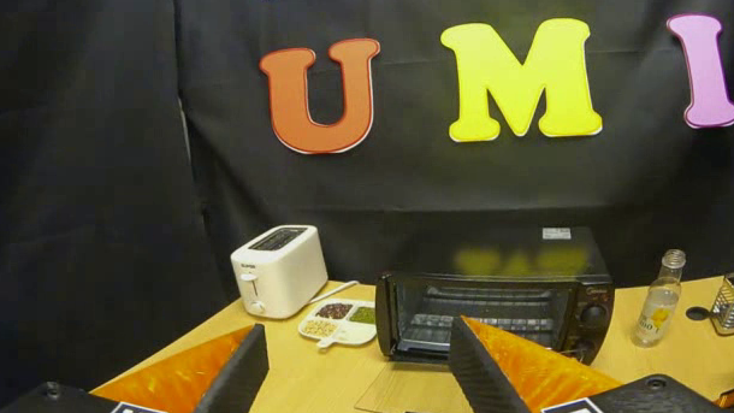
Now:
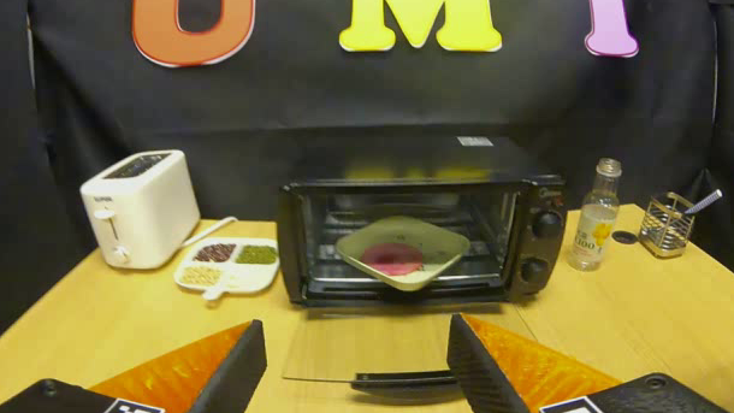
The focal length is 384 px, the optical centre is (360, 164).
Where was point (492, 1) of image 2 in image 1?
[591, 82]
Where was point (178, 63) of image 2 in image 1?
[312, 151]
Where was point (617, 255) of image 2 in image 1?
[677, 334]
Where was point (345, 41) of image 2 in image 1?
[455, 133]
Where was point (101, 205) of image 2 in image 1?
[246, 270]
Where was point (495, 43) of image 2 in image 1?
[595, 127]
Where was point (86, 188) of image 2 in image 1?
[234, 256]
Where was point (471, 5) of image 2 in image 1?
[570, 89]
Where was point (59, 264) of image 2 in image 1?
[206, 307]
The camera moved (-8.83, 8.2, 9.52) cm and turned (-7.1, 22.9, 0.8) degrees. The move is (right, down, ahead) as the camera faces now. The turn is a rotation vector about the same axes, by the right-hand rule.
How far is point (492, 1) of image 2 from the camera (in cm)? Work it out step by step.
Same point in image 1: (591, 82)
Lens distortion: too large to triangulate
Estimated depth ≈ 65.9 cm
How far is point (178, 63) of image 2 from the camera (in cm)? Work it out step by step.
Same point in image 1: (312, 151)
Lens distortion: too large to triangulate
Estimated depth ≈ 65.7 cm
